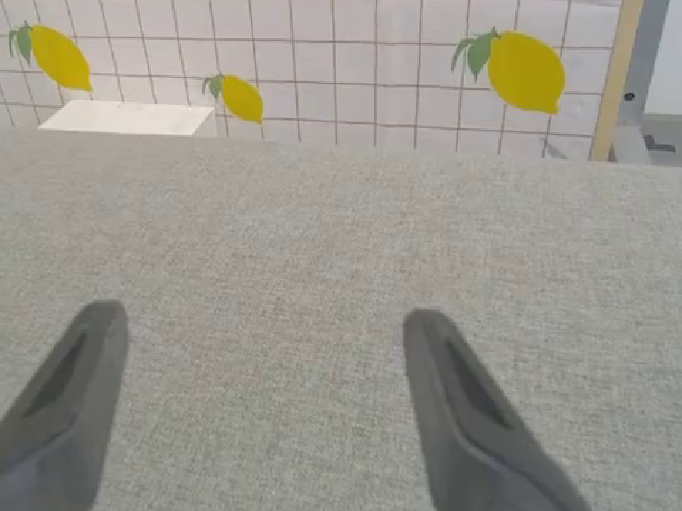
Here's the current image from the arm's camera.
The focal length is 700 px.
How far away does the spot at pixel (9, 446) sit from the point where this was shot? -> It's 7.7 centimetres away.
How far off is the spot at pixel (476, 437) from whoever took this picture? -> Maybe 8.5 centimetres.
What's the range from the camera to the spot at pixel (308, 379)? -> Maybe 21.1 centimetres.
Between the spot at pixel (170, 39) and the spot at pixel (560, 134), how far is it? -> About 46.9 centimetres, straight-line.
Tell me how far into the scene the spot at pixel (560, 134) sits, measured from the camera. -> I'd say 82.0 centimetres.
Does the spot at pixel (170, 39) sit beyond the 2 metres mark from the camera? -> Nope
